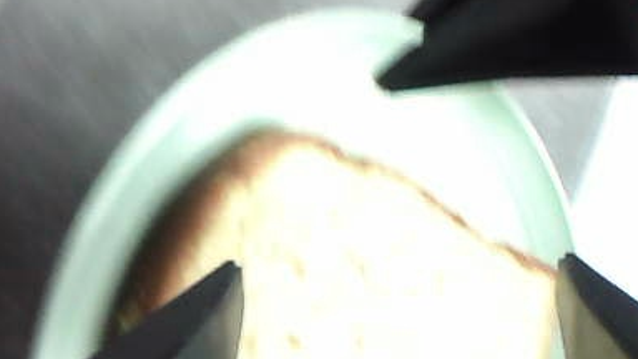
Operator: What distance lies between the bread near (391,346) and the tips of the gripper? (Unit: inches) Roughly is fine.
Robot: 3
